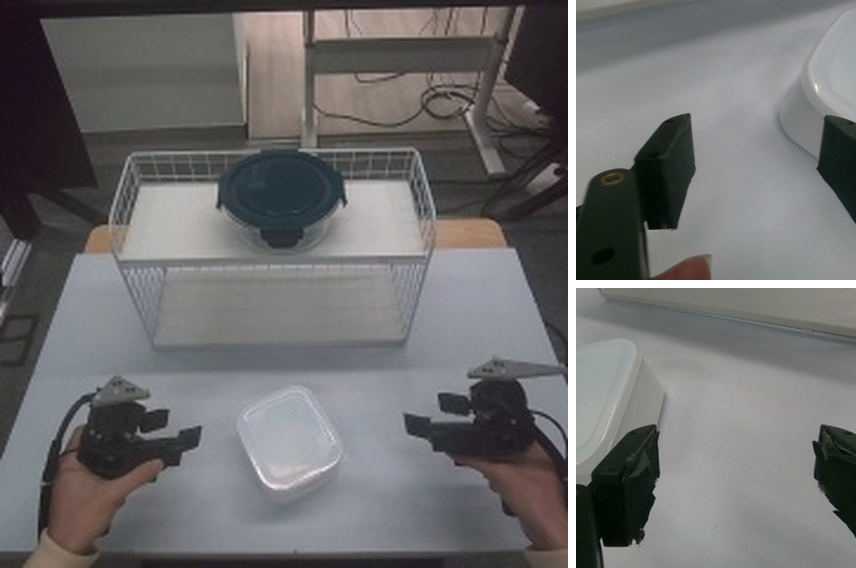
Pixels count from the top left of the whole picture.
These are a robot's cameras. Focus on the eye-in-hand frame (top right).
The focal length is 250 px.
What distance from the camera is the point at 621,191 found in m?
0.073

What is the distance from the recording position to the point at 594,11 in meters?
0.210

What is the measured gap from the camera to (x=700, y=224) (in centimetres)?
16.8

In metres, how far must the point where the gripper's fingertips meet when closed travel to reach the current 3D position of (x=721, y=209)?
0.081

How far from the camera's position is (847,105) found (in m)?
0.147

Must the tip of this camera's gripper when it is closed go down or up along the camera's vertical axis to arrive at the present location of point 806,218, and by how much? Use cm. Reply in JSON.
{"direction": "down", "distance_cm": 5.6}

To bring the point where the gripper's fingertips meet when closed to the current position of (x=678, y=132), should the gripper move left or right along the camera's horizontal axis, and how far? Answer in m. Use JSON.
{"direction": "left", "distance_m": 0.035}

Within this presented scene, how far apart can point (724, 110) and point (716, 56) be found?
5.5 cm

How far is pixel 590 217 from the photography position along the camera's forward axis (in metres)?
0.065

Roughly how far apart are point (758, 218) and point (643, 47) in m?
0.166

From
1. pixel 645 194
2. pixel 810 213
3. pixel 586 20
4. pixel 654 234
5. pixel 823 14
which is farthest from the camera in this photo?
pixel 823 14

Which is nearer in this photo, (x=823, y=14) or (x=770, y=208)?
(x=770, y=208)

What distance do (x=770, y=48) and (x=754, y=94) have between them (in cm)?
5.9

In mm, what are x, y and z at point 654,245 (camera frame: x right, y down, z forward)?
(-37, 65, 159)

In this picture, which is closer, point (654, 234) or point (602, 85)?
point (654, 234)

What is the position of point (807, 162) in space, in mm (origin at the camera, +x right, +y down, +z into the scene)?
(74, 18, 199)

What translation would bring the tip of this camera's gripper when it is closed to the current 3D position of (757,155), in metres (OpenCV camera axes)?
(0.012, 0.010, 0.084)

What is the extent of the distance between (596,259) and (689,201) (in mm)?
120

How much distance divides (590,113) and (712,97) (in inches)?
3.51

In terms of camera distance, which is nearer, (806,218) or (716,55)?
(806,218)

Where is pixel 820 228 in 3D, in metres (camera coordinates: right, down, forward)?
(0.077, 0.065, 0.179)

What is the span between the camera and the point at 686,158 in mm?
101

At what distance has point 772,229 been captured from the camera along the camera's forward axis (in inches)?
6.83

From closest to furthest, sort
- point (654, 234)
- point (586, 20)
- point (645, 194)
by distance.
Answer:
point (645, 194) → point (654, 234) → point (586, 20)

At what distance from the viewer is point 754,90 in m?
0.219

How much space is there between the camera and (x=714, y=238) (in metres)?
0.166

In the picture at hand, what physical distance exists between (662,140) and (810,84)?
10.4 cm
